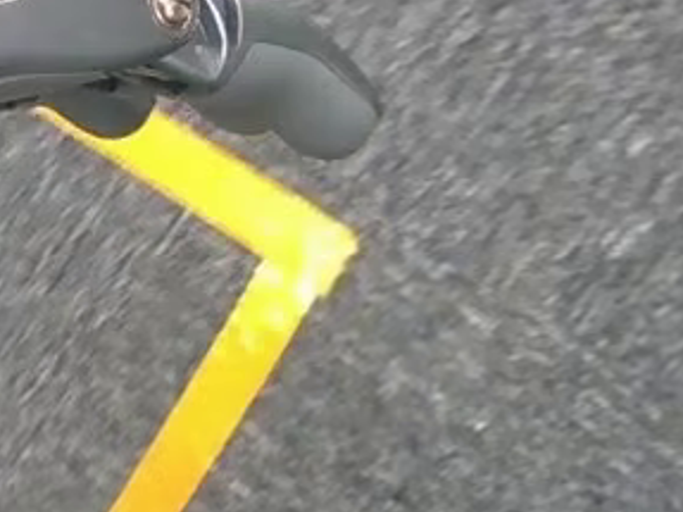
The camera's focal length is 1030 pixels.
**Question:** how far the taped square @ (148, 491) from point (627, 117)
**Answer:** 0.222 metres

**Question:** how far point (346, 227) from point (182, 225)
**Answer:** 0.066 metres

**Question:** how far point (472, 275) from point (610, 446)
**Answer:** 0.075 metres

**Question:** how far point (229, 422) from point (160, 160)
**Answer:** 0.111 metres

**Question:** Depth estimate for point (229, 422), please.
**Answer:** 0.399 metres

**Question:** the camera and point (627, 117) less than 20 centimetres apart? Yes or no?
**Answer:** No

